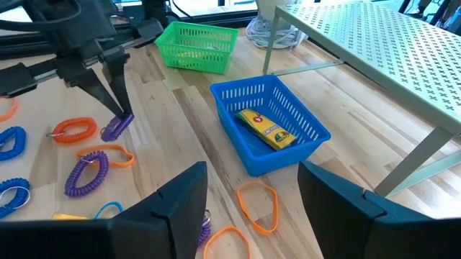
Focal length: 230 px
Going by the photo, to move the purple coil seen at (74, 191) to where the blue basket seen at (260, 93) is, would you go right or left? Right
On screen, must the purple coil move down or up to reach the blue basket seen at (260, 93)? Up
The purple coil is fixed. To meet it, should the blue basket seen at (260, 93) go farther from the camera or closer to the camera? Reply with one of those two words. Closer
